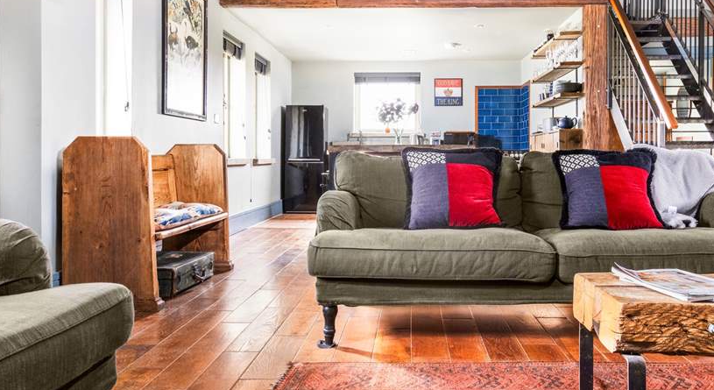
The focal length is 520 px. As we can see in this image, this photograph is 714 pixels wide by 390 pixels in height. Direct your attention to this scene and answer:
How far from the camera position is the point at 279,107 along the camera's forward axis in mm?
8016

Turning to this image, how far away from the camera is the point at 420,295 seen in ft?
7.44

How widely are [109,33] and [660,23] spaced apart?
5670mm

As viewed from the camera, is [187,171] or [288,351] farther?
[187,171]

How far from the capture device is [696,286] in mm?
1349

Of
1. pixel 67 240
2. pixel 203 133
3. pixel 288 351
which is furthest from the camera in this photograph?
pixel 203 133

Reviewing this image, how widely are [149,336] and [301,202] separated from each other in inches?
215

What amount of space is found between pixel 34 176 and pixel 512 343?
8.22ft

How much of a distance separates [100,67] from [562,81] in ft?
15.6

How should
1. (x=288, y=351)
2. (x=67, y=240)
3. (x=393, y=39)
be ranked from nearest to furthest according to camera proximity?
(x=288, y=351) < (x=67, y=240) < (x=393, y=39)

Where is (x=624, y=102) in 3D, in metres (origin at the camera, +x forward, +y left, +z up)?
(4.90, -2.67, 0.92)

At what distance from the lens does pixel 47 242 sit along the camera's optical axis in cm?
298

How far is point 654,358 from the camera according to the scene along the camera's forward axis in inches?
80.7

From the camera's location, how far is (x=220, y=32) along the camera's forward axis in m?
5.44

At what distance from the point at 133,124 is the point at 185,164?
1.59ft

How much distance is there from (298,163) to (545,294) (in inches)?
236

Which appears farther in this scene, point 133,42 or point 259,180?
point 259,180

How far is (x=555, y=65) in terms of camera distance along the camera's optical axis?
18.3ft

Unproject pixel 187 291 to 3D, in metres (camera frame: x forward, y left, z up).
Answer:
(3.46, 1.04, -0.59)

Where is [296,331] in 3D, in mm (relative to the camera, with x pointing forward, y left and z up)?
(2573, 275, -643)

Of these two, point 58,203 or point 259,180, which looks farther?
point 259,180

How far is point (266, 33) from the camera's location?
6804 mm

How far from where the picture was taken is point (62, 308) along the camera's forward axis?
1.34 meters
